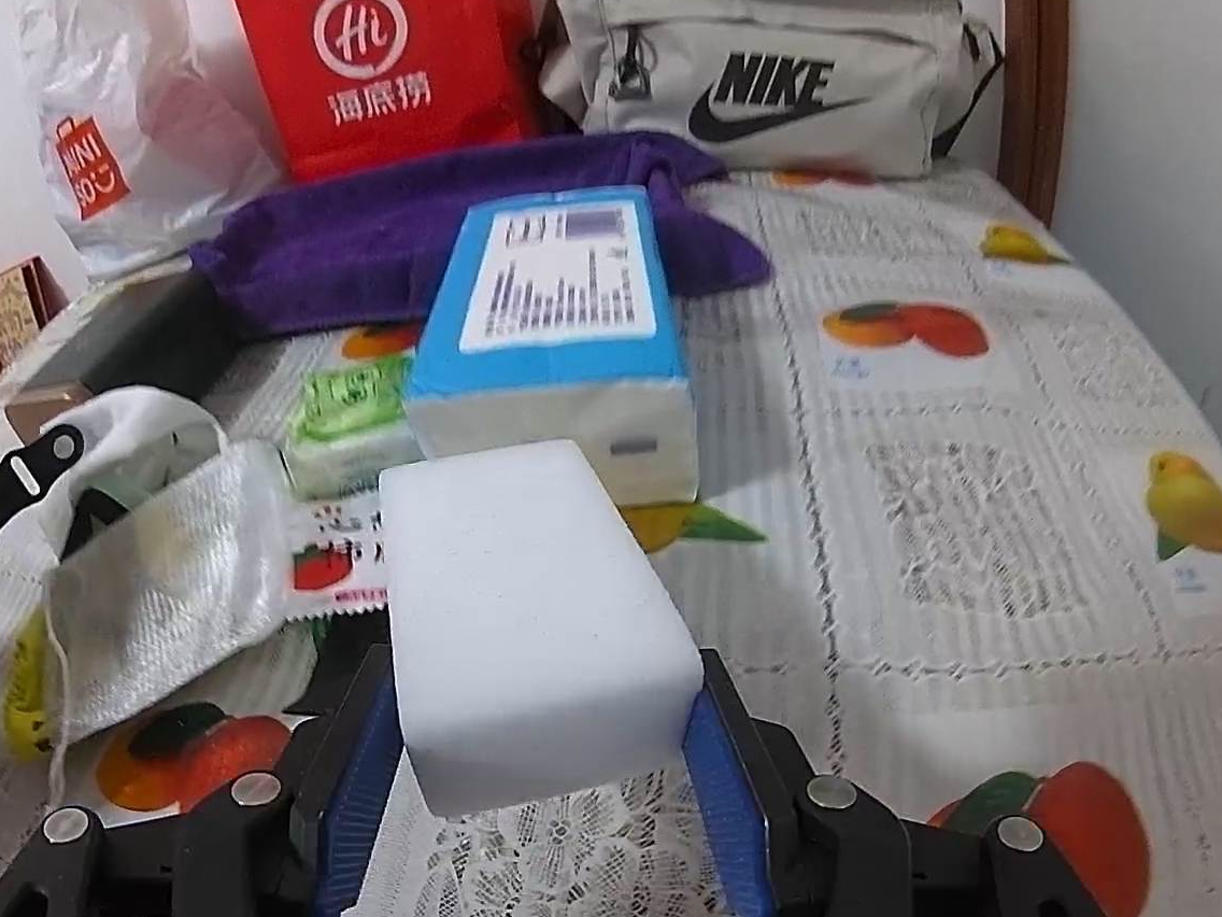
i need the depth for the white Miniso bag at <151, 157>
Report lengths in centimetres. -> 45.1
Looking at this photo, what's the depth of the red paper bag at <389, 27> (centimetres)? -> 42.8
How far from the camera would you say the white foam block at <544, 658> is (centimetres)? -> 10.4
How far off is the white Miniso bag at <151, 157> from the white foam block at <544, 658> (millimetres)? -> 586
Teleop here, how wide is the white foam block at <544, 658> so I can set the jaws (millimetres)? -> 49
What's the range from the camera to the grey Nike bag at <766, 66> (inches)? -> 15.6
